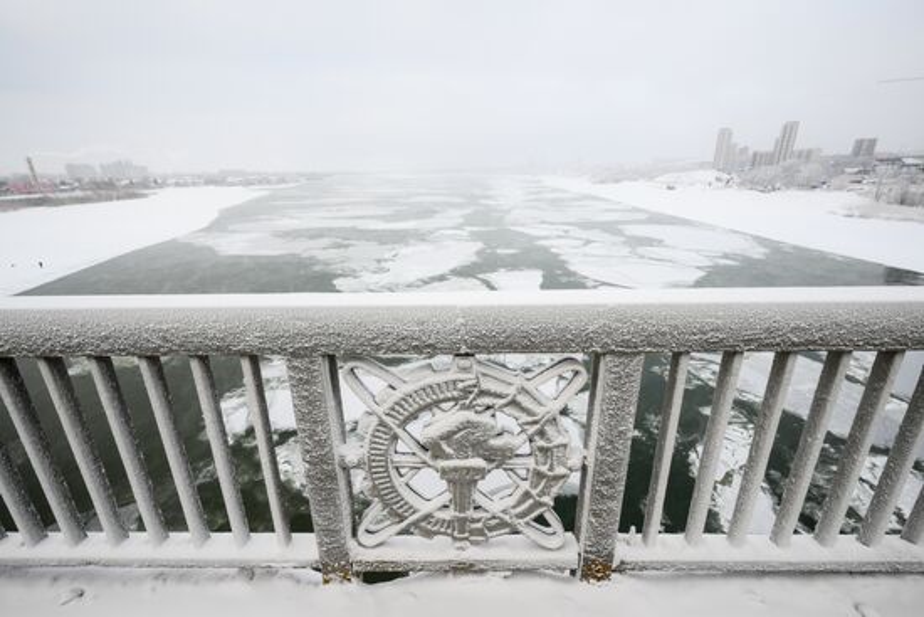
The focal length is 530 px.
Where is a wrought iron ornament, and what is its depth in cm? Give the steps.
Pixel: (466, 449)
Edge pixels: (353, 461), (570, 444)
Size in the image = √((570 - 353)² + (461 - 444)²) = 218 px
Physical size ≈ 66.4 cm
Depth = focal length × physical size / size in the image = 530 × 66.4 / 218 = 161.4 cm
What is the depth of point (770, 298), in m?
1.445
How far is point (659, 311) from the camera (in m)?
1.426
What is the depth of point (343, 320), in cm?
142.6
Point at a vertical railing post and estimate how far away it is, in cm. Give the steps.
Pixel: (323, 459)
Edge pixels: (311, 357), (338, 579)
Size in the image = √((338 - 311)² + (579 - 357)²) = 224 px
Physical size ≈ 68.8 cm
Depth = focal length × physical size / size in the image = 530 × 68.8 / 224 = 162.8 cm
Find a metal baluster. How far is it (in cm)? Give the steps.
Pixel: (607, 459)
Edge pixels: (592, 579), (619, 353)
Size in the image = √((619 - 592)² + (579 - 353)²) = 228 px
Physical size ≈ 69.9 cm
Depth = focal length × physical size / size in the image = 530 × 69.9 / 228 = 162.5 cm
